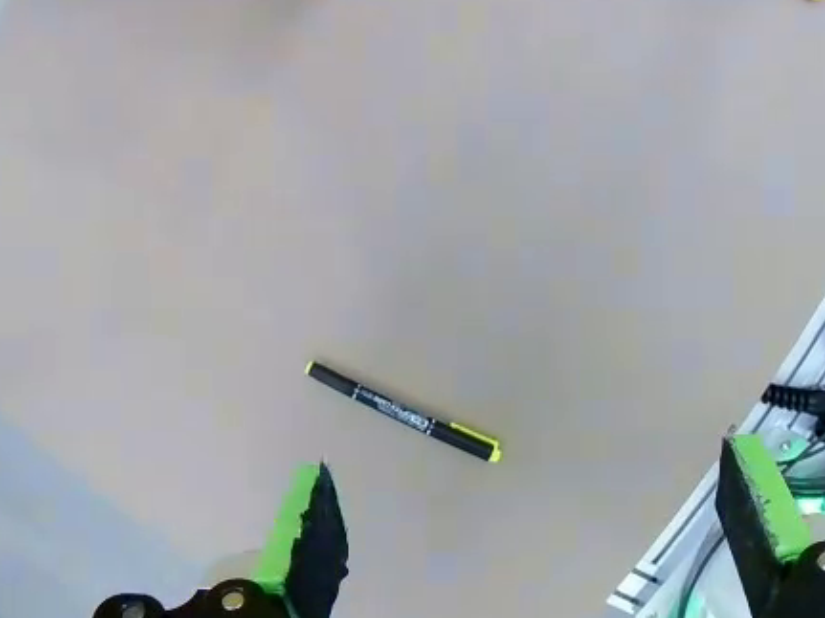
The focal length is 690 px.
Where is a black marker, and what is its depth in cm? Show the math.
Pixel: (446, 433)
Edges: (307, 371), (500, 454)
Size in the image = sqrt((500 - 307)^2 + (454 - 371)^2) = 210 px
Physical size: about 13.2 cm
Depth = focal length * physical size / size in the image = 690 * 13.2 / 210 = 43.4 cm
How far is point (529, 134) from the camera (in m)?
0.407
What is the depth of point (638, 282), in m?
0.420
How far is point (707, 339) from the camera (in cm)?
42.5
